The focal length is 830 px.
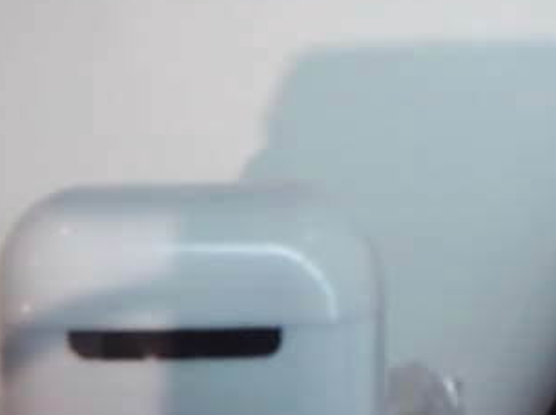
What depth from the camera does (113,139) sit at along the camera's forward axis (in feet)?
0.689

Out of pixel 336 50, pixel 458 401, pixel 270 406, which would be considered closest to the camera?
pixel 270 406

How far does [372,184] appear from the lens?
0.191m

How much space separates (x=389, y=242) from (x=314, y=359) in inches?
4.01

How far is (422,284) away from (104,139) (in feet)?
0.286

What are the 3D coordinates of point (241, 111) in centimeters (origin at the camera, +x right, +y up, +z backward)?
(-0.9, 2.4, -20.3)

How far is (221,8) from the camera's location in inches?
8.21

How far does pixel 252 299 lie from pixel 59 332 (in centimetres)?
2.0

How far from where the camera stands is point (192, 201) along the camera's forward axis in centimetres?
9.6

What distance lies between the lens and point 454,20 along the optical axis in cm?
19.3

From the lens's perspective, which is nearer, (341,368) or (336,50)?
(341,368)

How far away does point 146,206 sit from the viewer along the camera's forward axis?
0.094 m

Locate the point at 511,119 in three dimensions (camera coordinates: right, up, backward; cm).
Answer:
(5.3, 2.0, -18.6)

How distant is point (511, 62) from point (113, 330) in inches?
5.12

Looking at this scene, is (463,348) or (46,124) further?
(46,124)

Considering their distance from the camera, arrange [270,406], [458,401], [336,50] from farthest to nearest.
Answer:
1. [336,50]
2. [458,401]
3. [270,406]

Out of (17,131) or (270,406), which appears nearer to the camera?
(270,406)

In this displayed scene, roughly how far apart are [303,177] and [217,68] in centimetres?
3.7

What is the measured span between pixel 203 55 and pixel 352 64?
0.039 metres

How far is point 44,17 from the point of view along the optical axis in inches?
8.72

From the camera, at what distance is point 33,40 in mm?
221

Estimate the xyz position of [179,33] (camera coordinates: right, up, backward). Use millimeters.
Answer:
(-25, 45, -210)

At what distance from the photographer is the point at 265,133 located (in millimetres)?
200
